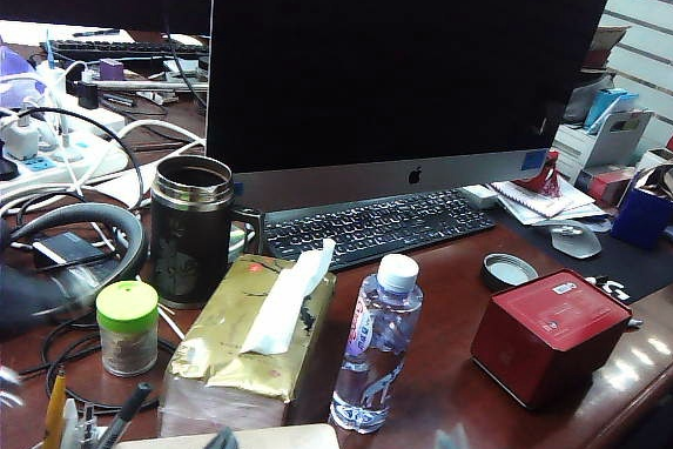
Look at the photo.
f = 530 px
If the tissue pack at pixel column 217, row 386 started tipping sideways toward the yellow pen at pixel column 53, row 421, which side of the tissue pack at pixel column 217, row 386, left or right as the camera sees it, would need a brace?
left
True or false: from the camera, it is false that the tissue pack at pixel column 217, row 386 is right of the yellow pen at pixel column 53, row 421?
false
